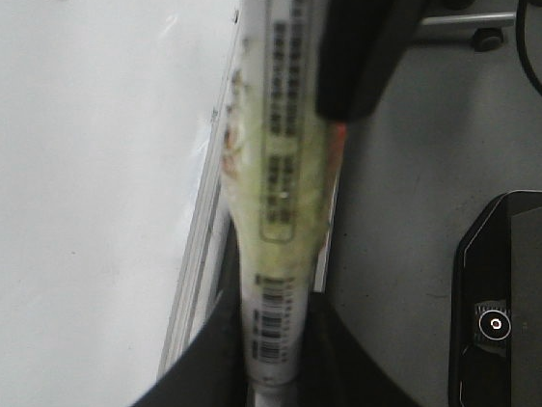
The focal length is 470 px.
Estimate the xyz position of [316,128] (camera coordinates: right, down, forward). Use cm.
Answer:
(0.7, -1.1, 7.1)

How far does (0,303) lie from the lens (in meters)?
0.21

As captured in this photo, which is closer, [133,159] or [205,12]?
[133,159]

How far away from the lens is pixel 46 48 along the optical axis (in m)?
0.24

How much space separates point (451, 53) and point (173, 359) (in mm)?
1127

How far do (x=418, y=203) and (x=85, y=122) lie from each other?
927 mm

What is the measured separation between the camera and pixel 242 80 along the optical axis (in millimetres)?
68

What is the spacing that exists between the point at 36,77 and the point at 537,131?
1.07 meters

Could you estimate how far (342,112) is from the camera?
0.07 m

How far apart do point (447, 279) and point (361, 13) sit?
101.7 cm

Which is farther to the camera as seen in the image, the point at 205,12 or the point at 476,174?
the point at 476,174

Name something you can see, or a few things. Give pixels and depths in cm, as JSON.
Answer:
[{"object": "marker", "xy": [280, 172], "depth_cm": 7.4}, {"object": "board", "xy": [61, 219], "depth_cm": 22.6}]

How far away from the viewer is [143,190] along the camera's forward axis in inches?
9.51

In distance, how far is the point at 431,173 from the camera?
1076 mm

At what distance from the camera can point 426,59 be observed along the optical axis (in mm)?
1164

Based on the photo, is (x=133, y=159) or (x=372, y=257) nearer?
(x=133, y=159)

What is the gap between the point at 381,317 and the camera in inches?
39.84

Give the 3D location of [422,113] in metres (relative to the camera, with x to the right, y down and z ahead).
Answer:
(0.360, -0.214, 1.124)
